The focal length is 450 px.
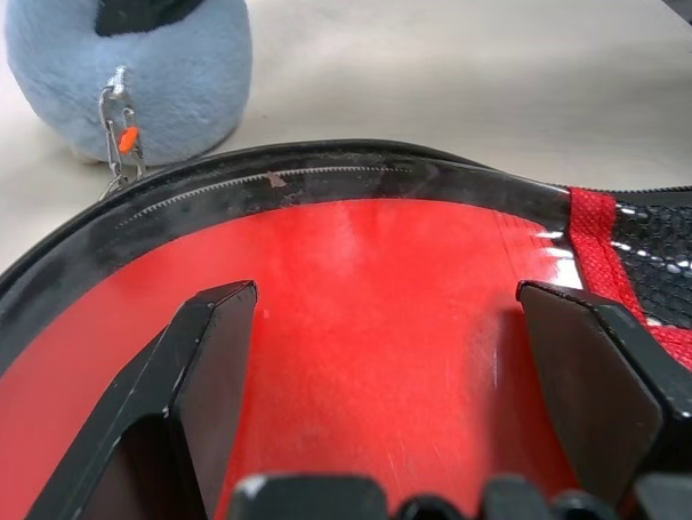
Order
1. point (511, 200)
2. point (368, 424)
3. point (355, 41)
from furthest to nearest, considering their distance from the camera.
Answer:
point (355, 41) → point (511, 200) → point (368, 424)

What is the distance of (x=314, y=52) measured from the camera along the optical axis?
9.08 inches

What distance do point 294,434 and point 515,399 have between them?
1.88 inches

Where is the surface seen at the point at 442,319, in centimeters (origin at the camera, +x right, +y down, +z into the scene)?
(2.3, 1.5, 11.0)

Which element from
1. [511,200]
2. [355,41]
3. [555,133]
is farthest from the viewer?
[355,41]

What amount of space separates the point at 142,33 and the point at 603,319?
0.469ft

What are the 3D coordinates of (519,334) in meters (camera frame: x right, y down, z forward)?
(0.041, 0.018, 0.106)

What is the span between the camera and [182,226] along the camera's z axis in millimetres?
128

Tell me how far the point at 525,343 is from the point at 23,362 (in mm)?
117

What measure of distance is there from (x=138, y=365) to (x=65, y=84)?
0.110 meters

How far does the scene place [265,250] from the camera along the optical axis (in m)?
0.124

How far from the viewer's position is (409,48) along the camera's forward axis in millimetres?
229

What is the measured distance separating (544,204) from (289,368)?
0.271 ft

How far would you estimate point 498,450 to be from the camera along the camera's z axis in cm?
9.0

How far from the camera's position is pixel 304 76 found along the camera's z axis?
213mm

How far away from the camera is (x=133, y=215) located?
12.4 centimetres

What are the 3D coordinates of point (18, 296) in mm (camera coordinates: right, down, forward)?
(-79, 9, 108)

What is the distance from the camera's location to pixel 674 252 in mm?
114

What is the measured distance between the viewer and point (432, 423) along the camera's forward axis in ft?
0.308

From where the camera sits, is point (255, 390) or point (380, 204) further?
point (380, 204)

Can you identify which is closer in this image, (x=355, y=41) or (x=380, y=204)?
(x=380, y=204)

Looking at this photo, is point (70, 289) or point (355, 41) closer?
point (70, 289)

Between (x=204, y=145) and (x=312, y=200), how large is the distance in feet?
0.177
